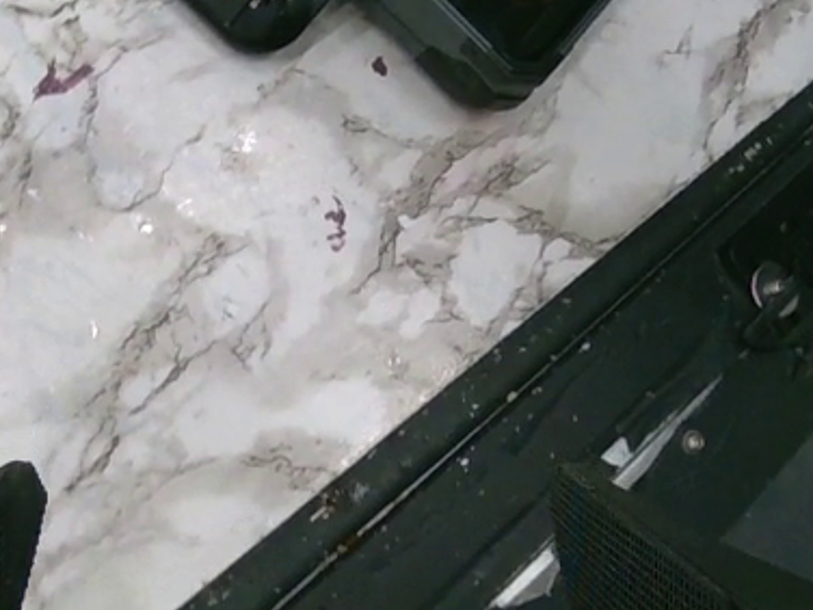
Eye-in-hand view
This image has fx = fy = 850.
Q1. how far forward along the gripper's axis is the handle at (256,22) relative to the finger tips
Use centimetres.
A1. 27.3

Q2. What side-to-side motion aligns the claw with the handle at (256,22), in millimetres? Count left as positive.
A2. +27

